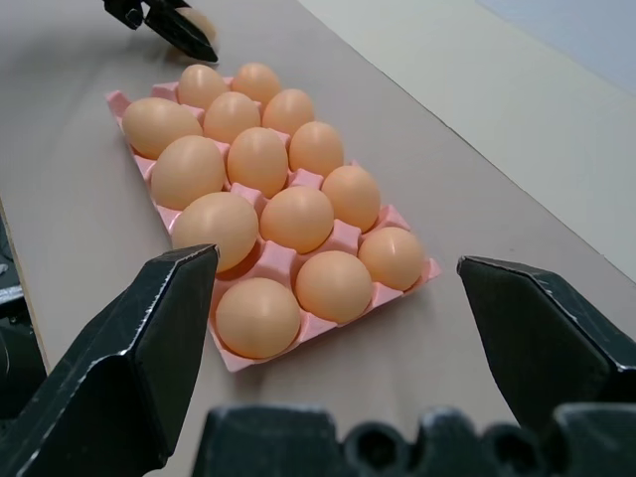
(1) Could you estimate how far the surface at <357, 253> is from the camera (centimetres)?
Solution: 23.4 cm
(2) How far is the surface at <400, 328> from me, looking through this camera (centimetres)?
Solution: 23.7 cm
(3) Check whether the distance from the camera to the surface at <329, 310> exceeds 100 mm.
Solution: yes
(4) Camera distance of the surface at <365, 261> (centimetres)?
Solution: 22.5 cm
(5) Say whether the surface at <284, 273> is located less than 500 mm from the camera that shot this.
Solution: yes
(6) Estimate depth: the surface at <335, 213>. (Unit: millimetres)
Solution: 245 mm
